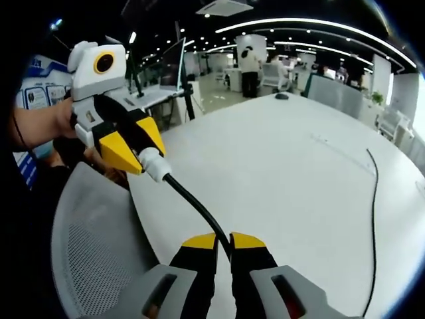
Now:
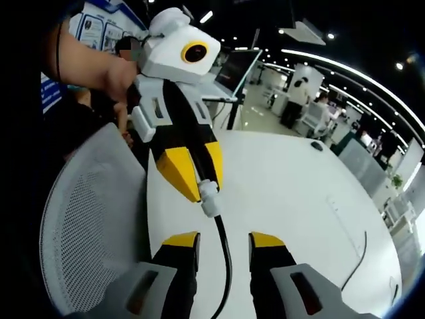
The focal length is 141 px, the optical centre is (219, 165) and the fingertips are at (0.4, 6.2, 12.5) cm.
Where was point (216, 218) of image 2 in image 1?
[167, 178]
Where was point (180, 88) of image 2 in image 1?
[108, 96]
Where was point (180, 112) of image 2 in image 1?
[110, 111]
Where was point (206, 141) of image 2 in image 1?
[137, 120]
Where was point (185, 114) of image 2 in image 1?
[115, 110]
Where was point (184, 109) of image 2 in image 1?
[114, 107]
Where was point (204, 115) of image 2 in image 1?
[133, 104]
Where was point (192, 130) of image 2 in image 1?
[124, 118]
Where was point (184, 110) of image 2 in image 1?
[114, 108]
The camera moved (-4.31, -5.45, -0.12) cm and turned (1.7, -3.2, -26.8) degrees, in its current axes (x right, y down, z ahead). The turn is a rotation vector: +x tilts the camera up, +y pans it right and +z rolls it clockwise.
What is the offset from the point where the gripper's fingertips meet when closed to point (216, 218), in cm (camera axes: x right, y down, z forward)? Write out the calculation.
Same point in image 1: (167, 178)
Lens distortion: small
With the camera's turn undone = (167, 178) rotated by (-1.7, 3.2, 26.8) degrees = (174, 159)
Parallax in y = 159 - 218 = -59 px
Pixels from centre = 159 - 165 = -6 px
Depth = (focal length · move down - pixels from centre · move ahead) / parallax = (141 · (-5.45) - (-6) · (-0.12)) / (-59) = (-768.45 - 0.72) / (-59) = -769.17 / (-59) = 13.0 cm
Right of the camera ≈ -0.2 cm
Down from the camera ≈ 5.1 cm
Offset = (right, down, depth) - fingertips = (-0.2, 5.1, 13.0) - (0.4, 6.2, 12.5) = (-0.6, -1.1, 0.5) cm
Between the fingers? maybe
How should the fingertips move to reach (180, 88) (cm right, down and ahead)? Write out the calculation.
Same point in image 1: (108, 96)
Lens distortion: too large to triangulate
Depth by eye ≈ 13.2 cm
Right of the camera ≈ -4.2 cm
Down from the camera ≈ -8.3 cm
Offset = (right, down, depth) - fingertips = (-4.2, -8.3, 13.2) - (0.4, 6.2, 12.5) = (-4.6, -14.5, 0.7) cm
Between the fingers? no
